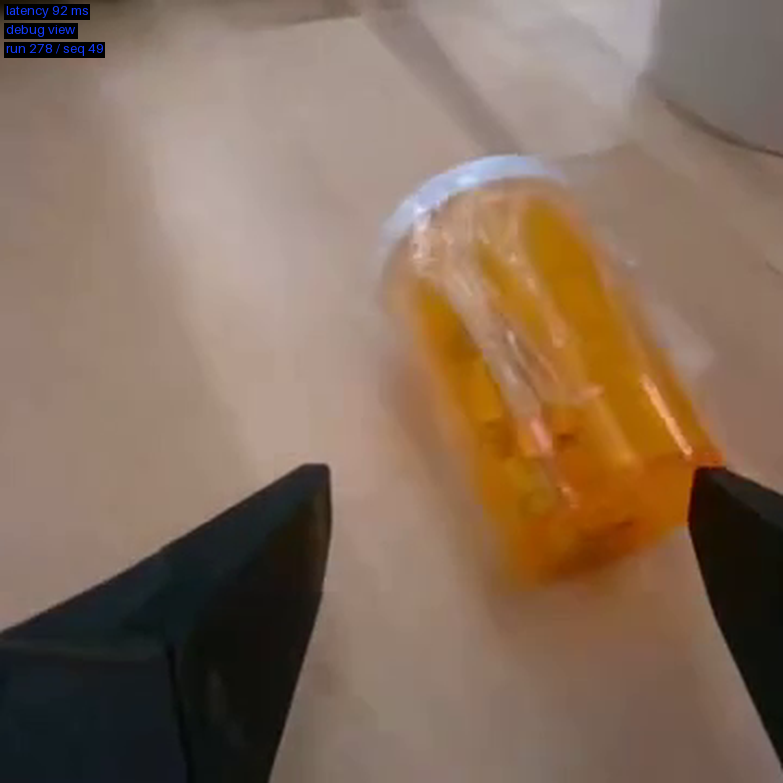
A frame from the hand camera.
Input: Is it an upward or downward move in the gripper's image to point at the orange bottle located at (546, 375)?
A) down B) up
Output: B
